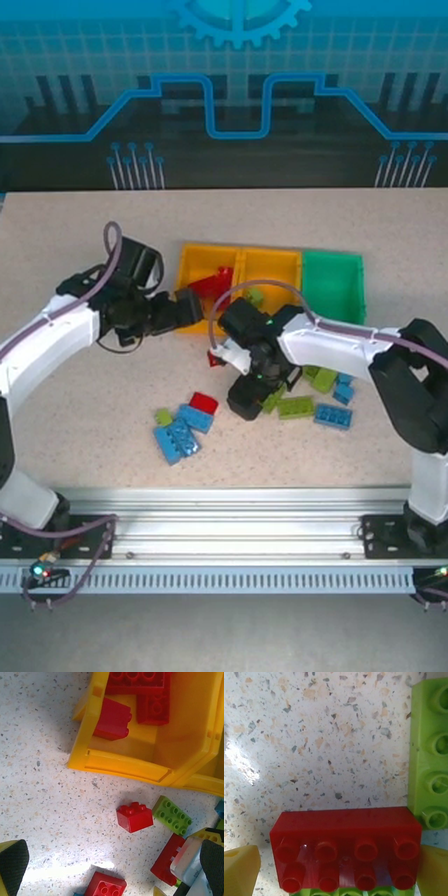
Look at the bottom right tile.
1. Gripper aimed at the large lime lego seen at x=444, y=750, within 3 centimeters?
No
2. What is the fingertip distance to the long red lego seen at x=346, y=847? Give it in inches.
0.7 inches
